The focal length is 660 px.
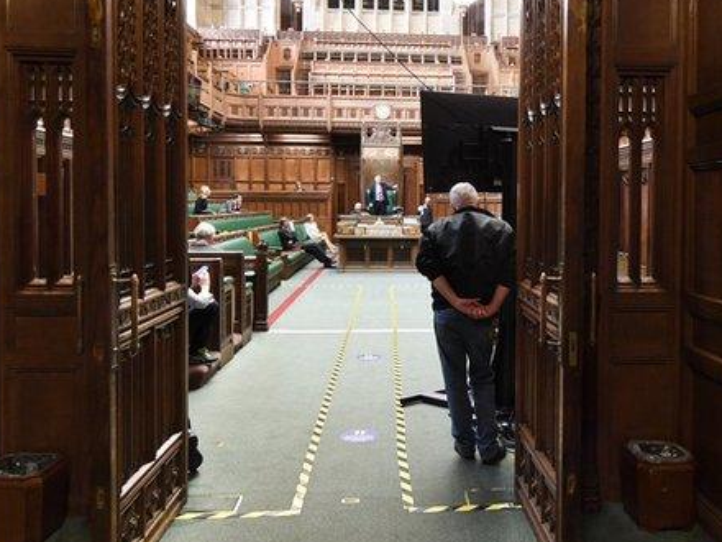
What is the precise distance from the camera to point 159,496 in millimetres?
3150

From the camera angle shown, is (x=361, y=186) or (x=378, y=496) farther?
(x=361, y=186)

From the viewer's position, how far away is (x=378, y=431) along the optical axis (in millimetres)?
4320

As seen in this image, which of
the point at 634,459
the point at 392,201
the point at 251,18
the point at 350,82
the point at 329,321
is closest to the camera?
the point at 634,459

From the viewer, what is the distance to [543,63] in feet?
9.57

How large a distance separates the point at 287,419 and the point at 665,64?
3198 mm

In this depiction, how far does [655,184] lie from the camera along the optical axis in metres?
2.96

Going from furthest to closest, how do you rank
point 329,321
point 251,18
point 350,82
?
point 251,18, point 350,82, point 329,321

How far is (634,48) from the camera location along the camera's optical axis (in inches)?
112

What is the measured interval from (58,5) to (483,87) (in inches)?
659

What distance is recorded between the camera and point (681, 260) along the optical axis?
2.89m

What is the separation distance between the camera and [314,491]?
350 cm

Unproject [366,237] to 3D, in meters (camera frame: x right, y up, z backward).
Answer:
(0.19, 0.69, -13.13)

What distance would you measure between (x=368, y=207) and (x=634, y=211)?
12.7 meters

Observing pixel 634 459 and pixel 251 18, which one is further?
pixel 251 18

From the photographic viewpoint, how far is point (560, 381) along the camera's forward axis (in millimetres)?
2496

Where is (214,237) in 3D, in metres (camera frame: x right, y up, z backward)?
(-1.51, 0.38, -7.31)

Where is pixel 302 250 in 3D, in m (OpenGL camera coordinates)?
(-1.07, 0.44, -13.43)

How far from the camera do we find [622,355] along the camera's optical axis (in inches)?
119

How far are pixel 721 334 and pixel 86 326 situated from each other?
2471 mm

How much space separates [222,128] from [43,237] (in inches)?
566

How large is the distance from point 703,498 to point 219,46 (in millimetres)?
20008

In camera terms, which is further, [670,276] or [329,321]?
[329,321]
